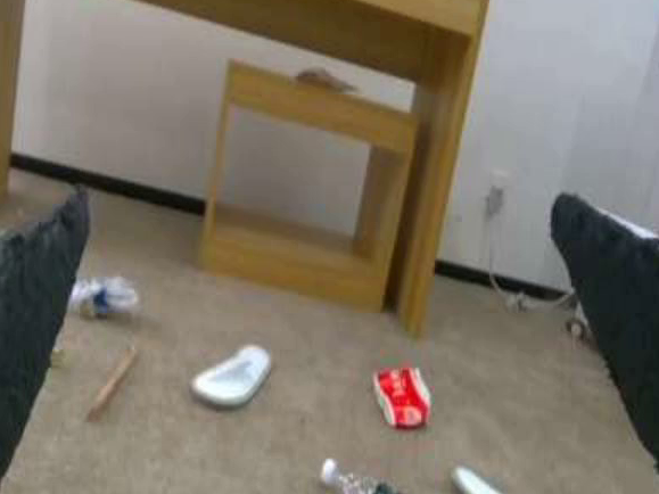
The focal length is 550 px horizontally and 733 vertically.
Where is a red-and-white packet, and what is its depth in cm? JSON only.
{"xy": [402, 390], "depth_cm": 124.0}
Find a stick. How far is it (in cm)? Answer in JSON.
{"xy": [124, 364], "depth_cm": 109.4}
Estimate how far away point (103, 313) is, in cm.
127.4
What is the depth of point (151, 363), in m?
1.15
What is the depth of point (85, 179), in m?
2.10
